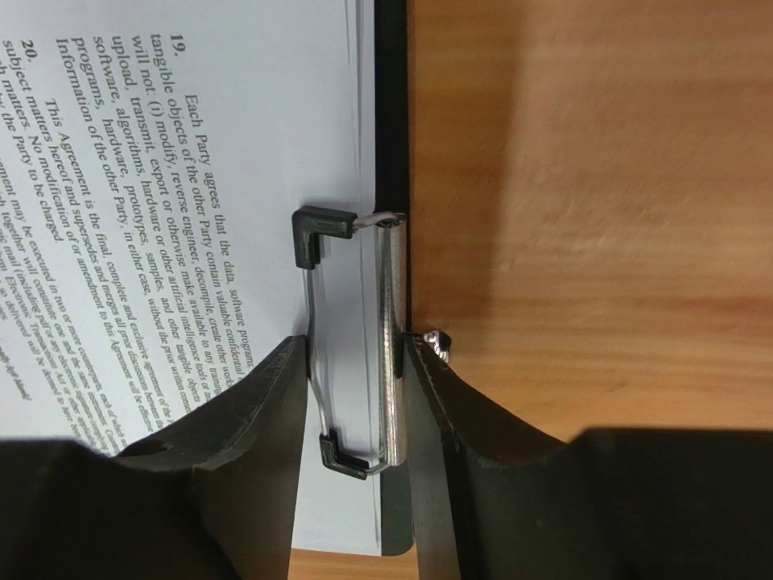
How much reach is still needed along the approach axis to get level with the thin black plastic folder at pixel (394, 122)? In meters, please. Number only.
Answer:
0.022
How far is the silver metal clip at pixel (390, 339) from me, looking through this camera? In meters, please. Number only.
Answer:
0.149
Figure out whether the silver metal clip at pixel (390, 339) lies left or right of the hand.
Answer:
right
